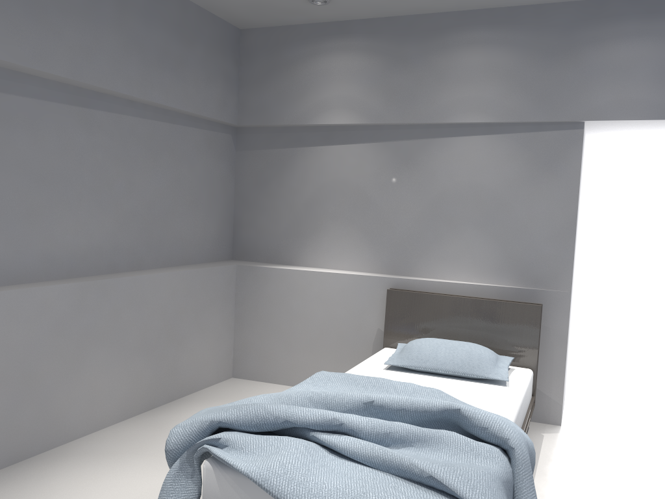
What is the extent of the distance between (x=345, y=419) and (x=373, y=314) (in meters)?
1.98

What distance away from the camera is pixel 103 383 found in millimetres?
3417

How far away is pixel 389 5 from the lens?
3.88 m

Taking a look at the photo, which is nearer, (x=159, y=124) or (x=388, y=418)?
(x=388, y=418)

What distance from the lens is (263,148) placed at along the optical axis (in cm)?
466

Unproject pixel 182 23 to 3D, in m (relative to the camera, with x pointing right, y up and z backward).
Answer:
(-1.02, 1.53, -3.90)

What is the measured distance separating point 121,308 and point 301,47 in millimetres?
2336

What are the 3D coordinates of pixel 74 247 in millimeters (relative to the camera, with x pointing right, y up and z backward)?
(-1499, 9, -3345)

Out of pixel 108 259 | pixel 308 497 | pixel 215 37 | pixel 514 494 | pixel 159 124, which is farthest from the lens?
pixel 215 37

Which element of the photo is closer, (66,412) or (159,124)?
(66,412)

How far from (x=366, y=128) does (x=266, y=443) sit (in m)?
2.76

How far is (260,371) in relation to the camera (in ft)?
14.7

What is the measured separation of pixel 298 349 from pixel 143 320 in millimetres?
1222

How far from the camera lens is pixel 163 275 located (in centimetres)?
380

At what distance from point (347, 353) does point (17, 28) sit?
2.86 m

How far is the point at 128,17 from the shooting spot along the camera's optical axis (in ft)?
11.3

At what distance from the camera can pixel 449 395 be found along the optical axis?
288cm

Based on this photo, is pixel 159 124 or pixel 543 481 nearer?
pixel 543 481

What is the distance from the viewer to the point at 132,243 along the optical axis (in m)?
3.76

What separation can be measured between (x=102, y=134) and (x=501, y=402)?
2.74 meters

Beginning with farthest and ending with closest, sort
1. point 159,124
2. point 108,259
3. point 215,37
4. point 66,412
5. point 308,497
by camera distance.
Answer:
point 215,37, point 159,124, point 108,259, point 66,412, point 308,497

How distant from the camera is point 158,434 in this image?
3397mm

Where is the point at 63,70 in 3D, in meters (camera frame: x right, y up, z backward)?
(-1.42, 0.94, -3.03)
